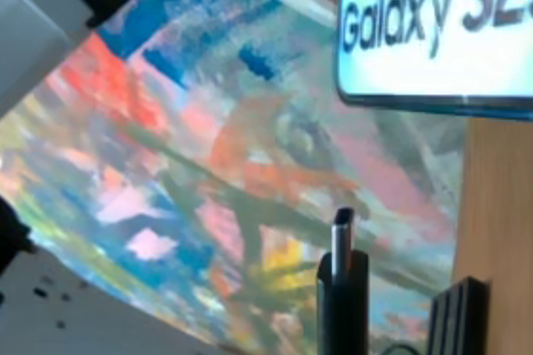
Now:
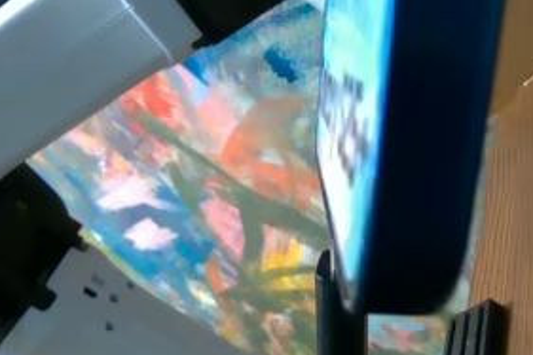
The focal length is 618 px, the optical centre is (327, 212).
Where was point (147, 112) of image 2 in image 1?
[132, 123]
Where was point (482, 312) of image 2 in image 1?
[462, 290]
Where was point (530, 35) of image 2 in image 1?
hidden
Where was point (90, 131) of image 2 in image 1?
[79, 147]
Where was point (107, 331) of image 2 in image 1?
[59, 330]
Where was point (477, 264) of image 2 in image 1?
[459, 244]
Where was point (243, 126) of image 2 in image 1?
[228, 128]
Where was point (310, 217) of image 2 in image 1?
[302, 213]
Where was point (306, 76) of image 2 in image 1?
[281, 72]
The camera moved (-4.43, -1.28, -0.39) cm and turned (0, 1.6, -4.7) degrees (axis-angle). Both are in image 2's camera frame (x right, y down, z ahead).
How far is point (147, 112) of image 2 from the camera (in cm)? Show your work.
Match in image 1: (132, 123)
Lens distortion: small
Corrected for the turn = (132, 123) rotated by (0, -1.6, 4.7) degrees = (121, 106)
Parallax in x = 121 - 147 = -26 px
Pixels from centre = 121 - 327 = -206 px
Depth = (focal length * move right - pixels from centre * move ahead) / parallax = (618 * (-4.43) - (-206) * (-0.39)) / (-26) = (-2737.74 - 80.34) / (-26) = -2818.08 / (-26) = 108.4 cm
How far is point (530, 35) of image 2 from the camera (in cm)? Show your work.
Match in image 1: hidden, so can't triangulate
Depth by eye: about 76.9 cm
